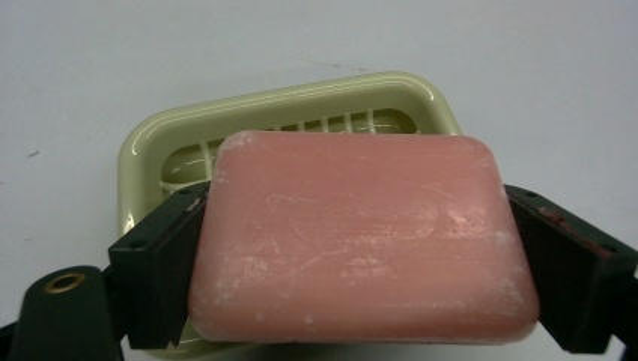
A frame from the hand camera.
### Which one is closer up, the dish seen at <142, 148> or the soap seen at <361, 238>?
the soap

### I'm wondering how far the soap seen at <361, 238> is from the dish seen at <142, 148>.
3.4 inches

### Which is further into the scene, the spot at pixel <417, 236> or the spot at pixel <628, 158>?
the spot at pixel <628, 158>

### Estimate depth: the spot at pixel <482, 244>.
2.7 inches

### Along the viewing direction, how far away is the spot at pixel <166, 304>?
2.5 inches

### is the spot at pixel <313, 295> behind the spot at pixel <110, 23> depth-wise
no

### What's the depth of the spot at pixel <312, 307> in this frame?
2.4 inches

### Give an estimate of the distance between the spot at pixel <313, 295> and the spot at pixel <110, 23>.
7.8 inches

